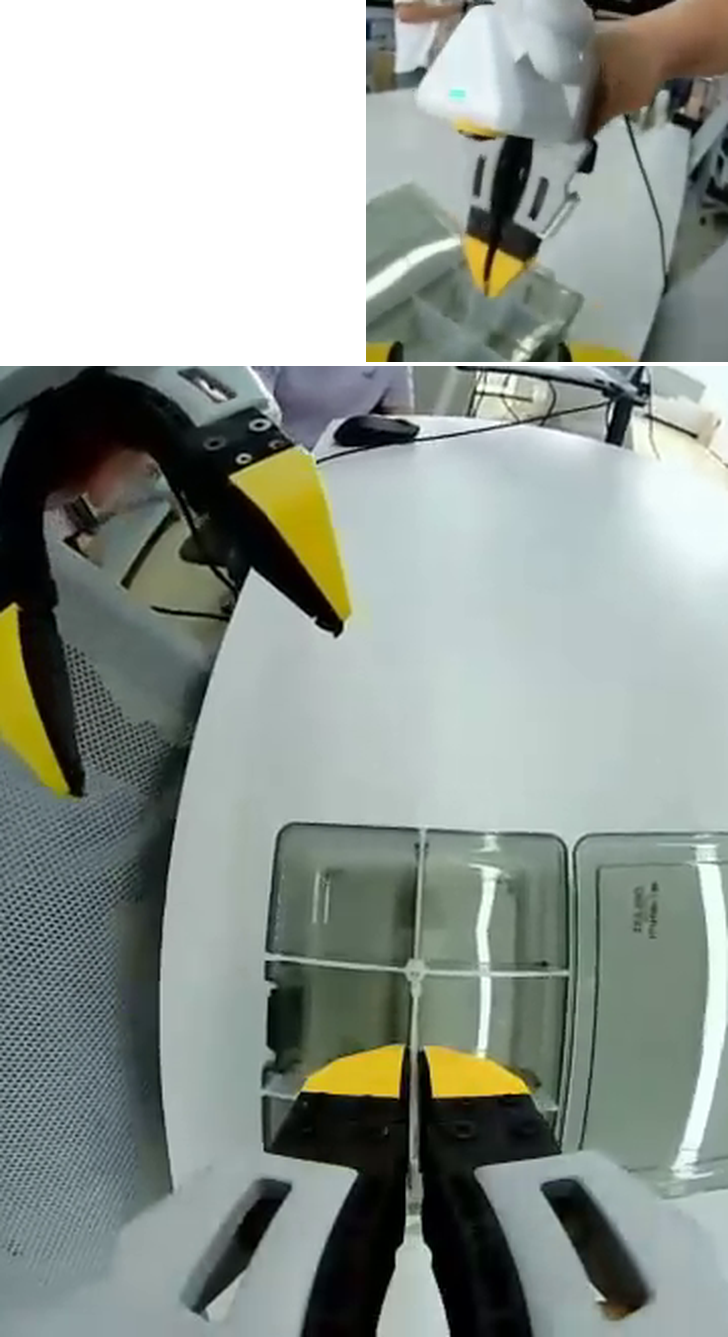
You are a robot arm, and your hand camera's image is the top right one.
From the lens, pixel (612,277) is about 16 inches away.
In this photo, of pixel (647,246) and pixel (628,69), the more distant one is pixel (647,246).
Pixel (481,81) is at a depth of 5 inches.
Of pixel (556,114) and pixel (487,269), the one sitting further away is pixel (487,269).
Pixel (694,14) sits 7 inches from the camera.
